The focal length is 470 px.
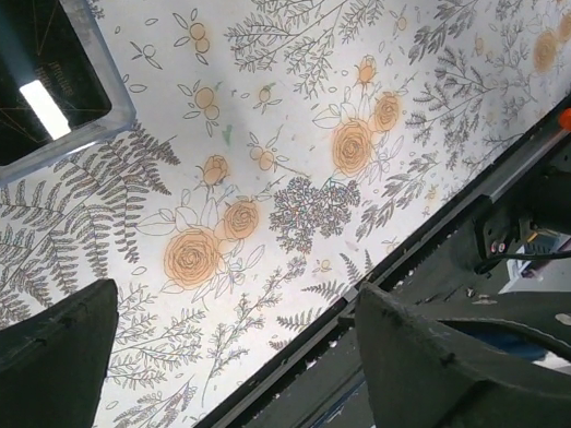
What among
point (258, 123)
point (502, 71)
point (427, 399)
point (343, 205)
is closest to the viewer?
point (427, 399)

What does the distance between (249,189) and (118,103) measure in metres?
0.12

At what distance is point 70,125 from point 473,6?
13.76 inches

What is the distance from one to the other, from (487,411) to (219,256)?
24.9 cm

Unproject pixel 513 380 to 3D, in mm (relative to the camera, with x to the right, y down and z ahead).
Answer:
(35, 26, 75)

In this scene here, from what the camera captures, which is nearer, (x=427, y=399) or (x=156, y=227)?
(x=427, y=399)

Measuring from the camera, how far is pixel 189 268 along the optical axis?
0.972 feet

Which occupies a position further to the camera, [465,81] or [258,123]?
[465,81]

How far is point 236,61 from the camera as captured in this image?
11.23 inches

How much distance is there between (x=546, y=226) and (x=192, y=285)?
393mm

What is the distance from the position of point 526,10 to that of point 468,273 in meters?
0.25

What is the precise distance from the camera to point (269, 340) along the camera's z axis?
0.35m

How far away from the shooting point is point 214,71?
27.8cm

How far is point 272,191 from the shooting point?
1.059 ft

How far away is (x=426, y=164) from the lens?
16.39 inches

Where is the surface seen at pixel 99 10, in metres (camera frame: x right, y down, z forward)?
(-0.094, -0.103, 0.232)

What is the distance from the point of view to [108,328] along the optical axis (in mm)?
134

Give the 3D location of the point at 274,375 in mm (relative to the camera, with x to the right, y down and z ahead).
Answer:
(-9, 127, 365)

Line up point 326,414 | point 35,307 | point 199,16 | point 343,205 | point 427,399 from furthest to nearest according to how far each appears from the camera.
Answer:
point 326,414 > point 343,205 > point 199,16 > point 35,307 > point 427,399

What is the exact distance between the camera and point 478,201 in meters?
0.47

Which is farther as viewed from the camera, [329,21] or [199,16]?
[329,21]

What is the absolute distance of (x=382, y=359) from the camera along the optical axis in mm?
121

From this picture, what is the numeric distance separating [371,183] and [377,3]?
13.0 cm
